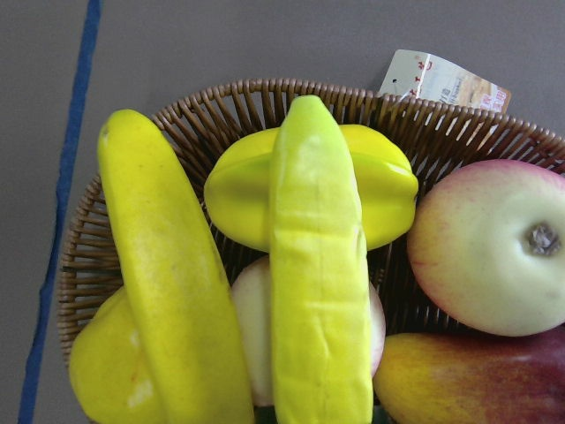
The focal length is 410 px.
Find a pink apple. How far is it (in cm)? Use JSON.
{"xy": [487, 231], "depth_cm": 16.6}
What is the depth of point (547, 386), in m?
0.181
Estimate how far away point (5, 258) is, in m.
0.267
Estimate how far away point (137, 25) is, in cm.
25.9
